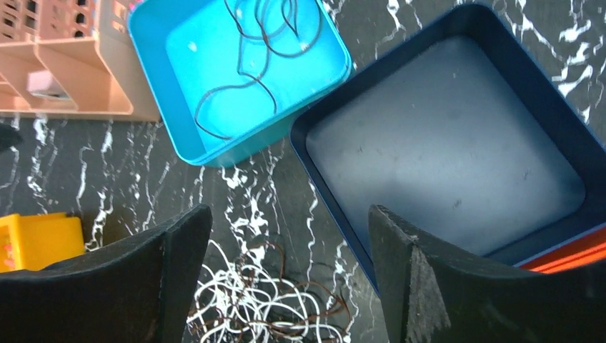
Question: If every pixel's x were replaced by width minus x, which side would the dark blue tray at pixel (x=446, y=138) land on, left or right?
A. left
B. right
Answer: A

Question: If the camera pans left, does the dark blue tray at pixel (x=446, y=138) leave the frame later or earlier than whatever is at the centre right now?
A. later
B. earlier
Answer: B

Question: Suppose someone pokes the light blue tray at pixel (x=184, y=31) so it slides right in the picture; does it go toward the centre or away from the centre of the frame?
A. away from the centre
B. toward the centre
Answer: B

